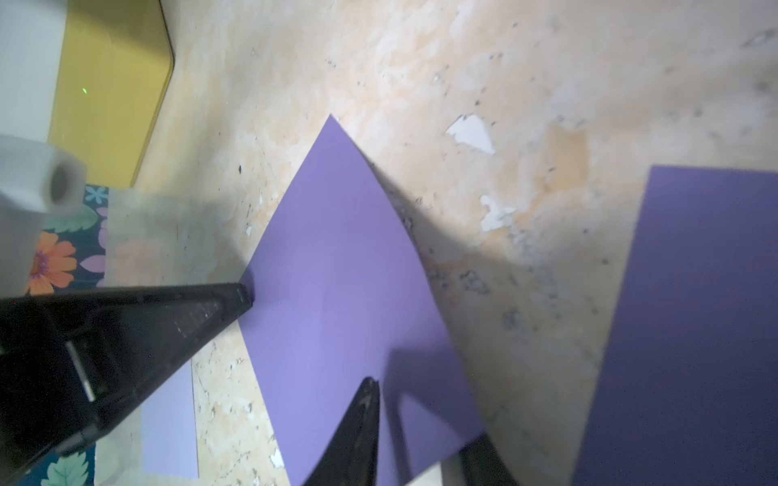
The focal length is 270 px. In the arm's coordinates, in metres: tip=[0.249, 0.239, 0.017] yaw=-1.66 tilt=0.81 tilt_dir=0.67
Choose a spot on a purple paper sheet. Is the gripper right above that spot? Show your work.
Purple paper sheet: at (682, 424)
Going straight down, the gripper lands at: (408, 388)
Offset right in the picture ~ 0.072 m
Offset up in the picture ~ 0.007 m (measured in the arm's xy plane; from this camera angle, the point appears below the landing spot)
Picture right, in the arm's axes = (cos(yaw), sin(yaw)) = (cos(-1.66), sin(-1.66)) = (-0.089, -0.996)
Picture up, in the arm's axes = (-sin(yaw), cos(yaw)) = (0.996, -0.089)
Move = offset right * picture right + offset up * picture up = 0.072 * (-0.089, -0.996) + 0.007 * (0.996, -0.089) = (0.001, -0.072) m
New position = tip + move = (0.249, 0.239) + (0.001, -0.072) = (0.250, 0.167) m
Length of the move = sqrt(0.001**2 + (-0.072)**2) = 0.072 m
Lined up (within 0.02 m)? 0.072 >= 0.02, so no
